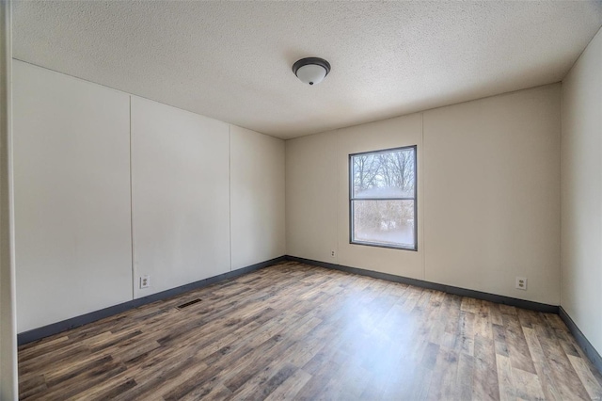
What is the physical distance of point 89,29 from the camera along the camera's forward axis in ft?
5.93

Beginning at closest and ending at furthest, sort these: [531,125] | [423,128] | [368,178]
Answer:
[531,125], [423,128], [368,178]

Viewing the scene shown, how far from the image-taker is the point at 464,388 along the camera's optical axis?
1.64 meters

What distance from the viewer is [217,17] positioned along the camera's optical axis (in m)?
1.70

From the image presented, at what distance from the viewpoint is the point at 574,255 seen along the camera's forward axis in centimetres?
232

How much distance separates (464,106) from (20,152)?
4879 millimetres

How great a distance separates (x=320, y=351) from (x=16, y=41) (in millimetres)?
3549

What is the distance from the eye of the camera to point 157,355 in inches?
79.0

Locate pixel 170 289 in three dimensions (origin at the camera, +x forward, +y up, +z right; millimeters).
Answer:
(3238, -1195, -1751)

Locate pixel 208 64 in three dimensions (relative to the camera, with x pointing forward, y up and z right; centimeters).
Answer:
(228, 129, -88)

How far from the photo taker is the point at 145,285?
2990mm

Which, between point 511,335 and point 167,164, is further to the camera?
point 167,164

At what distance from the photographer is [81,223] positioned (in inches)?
98.8

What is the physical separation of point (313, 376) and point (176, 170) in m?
2.93

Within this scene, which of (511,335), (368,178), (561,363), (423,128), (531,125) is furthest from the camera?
(368,178)

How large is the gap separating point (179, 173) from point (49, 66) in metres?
1.56

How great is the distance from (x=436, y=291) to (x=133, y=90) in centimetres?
466

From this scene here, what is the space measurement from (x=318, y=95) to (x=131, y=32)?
1.89 meters

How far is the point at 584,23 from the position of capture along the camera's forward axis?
1.77m

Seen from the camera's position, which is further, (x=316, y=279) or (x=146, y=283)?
(x=316, y=279)

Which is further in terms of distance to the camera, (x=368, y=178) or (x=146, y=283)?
(x=368, y=178)

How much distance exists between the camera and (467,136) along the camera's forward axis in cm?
317

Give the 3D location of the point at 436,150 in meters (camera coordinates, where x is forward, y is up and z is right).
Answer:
(3.41, 0.71, 1.92)
